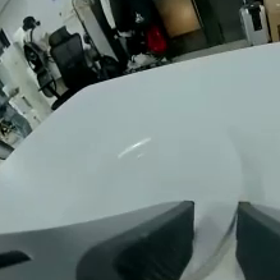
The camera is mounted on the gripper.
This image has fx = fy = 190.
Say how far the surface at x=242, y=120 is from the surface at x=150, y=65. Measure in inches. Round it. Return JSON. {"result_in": 113}
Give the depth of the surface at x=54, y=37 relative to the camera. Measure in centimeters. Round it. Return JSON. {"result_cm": 227}
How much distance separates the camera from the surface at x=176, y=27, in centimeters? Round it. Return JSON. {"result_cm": 256}
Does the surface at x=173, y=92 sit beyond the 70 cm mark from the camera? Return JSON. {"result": false}
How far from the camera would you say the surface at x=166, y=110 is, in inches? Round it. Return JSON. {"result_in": 11}
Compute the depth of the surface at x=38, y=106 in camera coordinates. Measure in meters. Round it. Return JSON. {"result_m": 4.23}
